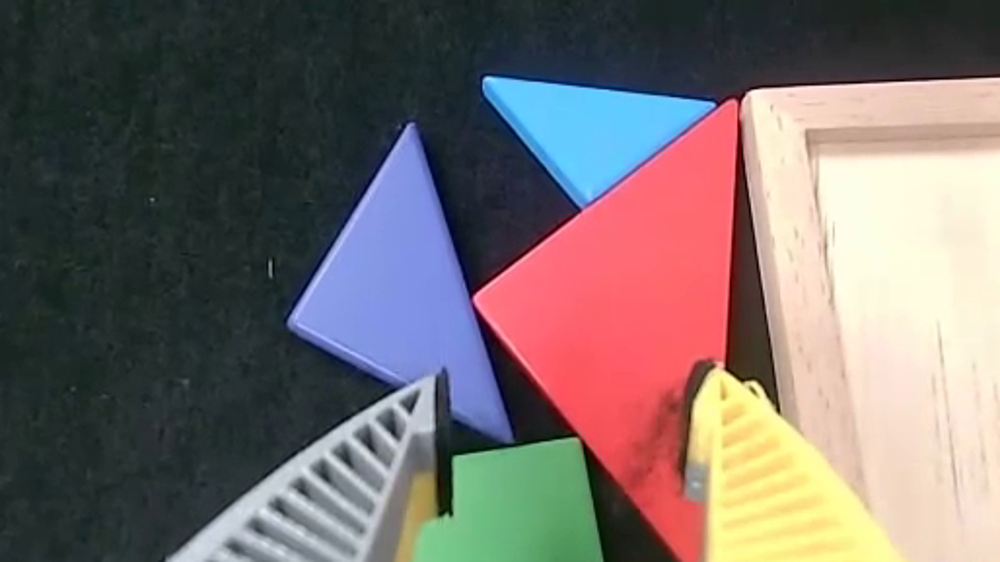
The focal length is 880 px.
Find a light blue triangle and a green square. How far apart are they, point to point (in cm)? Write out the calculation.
Light blue triangle: at (590, 129), depth ≈ 17.6 cm
Green square: at (506, 559), depth ≈ 15.3 cm
Gap across the image ≈ 8.0 cm
Depth gap = 17.6 - 15.3 = 2.3 cm
Straight-line distance = sqrt(gap across the image^2 + depth gap^2) = sqrt(8.0^2 + 2.3^2) = 8.3 cm
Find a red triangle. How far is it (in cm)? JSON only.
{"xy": [623, 306], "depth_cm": 16.6}
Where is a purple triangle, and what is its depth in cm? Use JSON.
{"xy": [395, 286], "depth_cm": 16.6}
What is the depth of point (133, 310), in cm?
17.4
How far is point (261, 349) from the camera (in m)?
0.172
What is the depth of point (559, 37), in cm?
18.9
